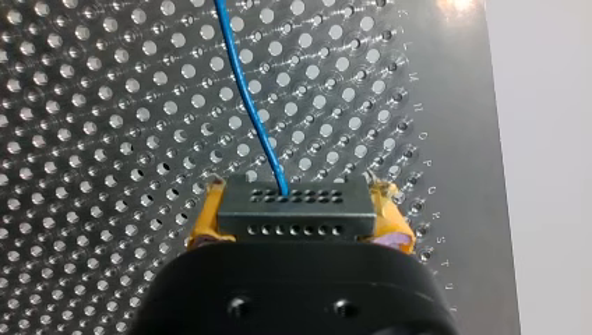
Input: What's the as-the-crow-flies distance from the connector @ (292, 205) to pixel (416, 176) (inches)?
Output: 8.8in
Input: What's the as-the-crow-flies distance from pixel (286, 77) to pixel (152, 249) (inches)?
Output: 6.5in
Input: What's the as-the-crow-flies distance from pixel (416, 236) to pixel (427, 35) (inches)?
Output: 6.0in
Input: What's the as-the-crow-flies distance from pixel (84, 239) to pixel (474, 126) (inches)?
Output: 12.0in
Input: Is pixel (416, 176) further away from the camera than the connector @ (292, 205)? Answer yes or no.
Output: yes
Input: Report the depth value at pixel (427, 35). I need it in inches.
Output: 11.1in
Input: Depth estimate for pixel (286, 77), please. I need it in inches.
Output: 11.1in
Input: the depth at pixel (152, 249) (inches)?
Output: 12.7in
